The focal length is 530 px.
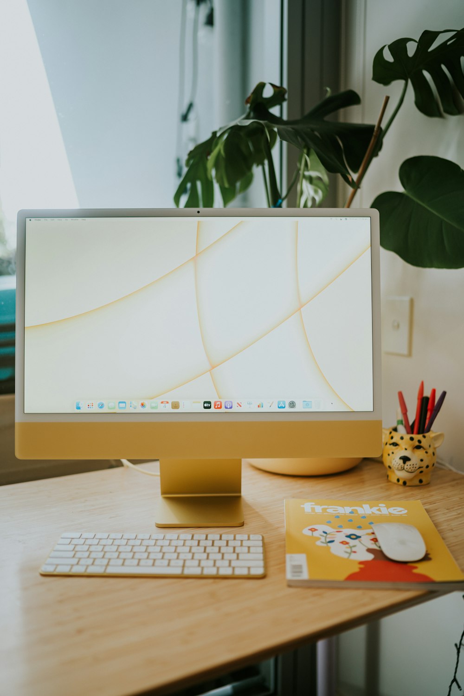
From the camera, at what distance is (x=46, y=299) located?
818 mm

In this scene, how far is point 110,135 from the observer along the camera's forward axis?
4.20 feet

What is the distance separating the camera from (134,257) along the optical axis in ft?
2.69

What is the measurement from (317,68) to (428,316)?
2.30ft

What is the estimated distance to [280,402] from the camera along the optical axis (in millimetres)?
823

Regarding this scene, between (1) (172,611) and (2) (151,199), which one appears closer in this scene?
(1) (172,611)

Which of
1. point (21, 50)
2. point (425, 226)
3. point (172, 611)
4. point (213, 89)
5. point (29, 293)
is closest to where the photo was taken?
point (172, 611)

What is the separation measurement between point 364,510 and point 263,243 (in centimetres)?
45

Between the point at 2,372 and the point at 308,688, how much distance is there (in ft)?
3.80

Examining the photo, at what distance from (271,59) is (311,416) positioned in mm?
1023

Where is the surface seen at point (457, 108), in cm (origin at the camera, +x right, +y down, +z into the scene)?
(44, -47, 104)

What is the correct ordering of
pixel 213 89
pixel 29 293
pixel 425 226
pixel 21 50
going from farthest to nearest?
pixel 213 89
pixel 21 50
pixel 425 226
pixel 29 293

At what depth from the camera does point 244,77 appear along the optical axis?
4.78 feet

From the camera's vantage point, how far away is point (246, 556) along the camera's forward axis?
2.35 feet

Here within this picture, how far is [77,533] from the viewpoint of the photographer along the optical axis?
2.56 feet

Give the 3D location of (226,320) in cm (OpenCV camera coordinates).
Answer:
(-1, -4, 82)

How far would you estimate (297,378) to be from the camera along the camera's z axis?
2.70ft

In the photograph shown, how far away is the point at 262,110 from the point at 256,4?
48cm

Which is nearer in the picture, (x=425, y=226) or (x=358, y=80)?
(x=425, y=226)

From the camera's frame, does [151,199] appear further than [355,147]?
Yes

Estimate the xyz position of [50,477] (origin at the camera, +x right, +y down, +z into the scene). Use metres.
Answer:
(-0.41, 0.29, 1.21)

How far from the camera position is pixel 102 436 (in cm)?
82

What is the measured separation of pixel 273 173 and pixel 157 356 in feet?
1.80
